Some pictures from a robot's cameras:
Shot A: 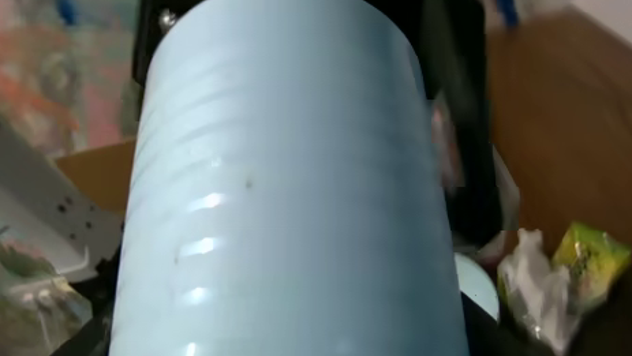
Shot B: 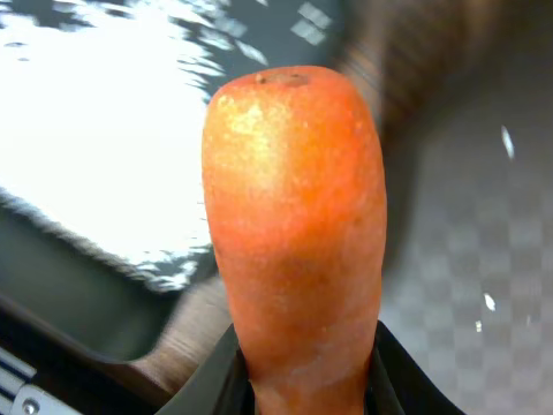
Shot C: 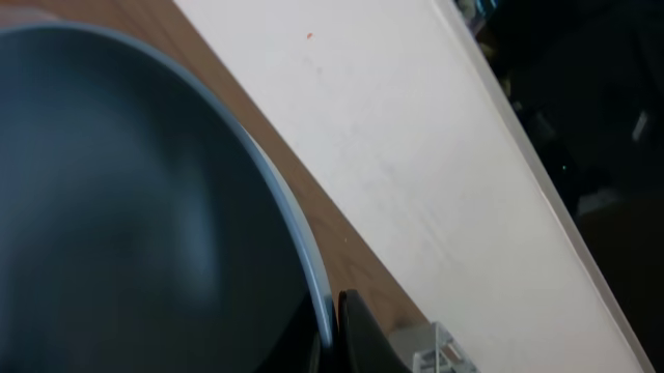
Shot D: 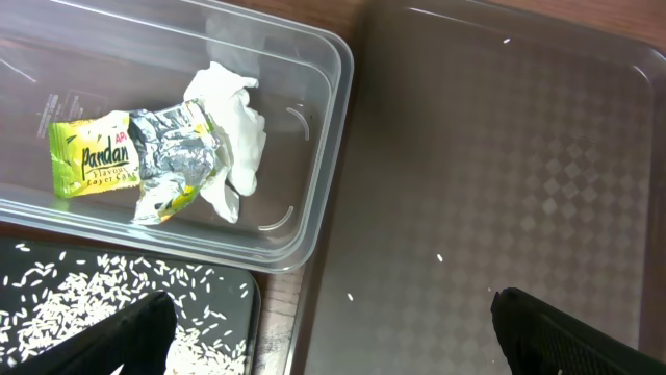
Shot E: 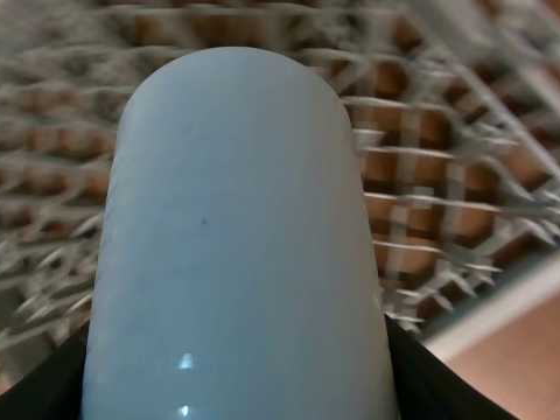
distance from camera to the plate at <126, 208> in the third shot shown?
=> Roughly 0.141 m from the viewpoint.
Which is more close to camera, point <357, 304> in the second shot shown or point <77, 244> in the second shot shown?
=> Closer: point <357, 304> in the second shot shown
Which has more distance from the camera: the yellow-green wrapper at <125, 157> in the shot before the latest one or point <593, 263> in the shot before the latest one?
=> Farther: point <593, 263> in the shot before the latest one
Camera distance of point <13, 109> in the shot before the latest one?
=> Looks like 0.255 m.
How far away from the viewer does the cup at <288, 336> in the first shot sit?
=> I'd say 0.058 m.
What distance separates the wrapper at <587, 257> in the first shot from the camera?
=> About 0.464 m from the camera.
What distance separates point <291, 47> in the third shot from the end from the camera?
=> Roughly 0.580 m from the viewpoint.
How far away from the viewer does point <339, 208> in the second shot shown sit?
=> Looks like 0.058 m.
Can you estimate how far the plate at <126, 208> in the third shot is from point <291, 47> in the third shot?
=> I get 0.506 m.
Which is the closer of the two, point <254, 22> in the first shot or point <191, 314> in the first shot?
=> Point <191, 314> in the first shot is nearer.
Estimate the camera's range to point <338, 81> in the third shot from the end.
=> The depth is 0.590 m.
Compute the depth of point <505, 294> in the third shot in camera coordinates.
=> Around 0.742 m.
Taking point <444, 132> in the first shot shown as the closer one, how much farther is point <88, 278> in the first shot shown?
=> Point <88, 278> in the first shot shown sits 0.290 m further back.
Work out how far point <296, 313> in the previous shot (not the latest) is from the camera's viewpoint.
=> It's roughly 0.258 m from the lens.
